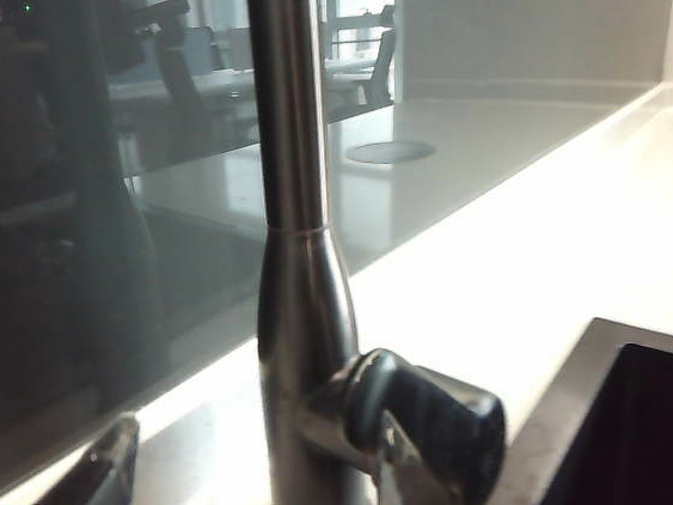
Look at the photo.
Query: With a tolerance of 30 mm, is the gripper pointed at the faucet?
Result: yep
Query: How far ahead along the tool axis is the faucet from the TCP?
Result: Still 12 mm.
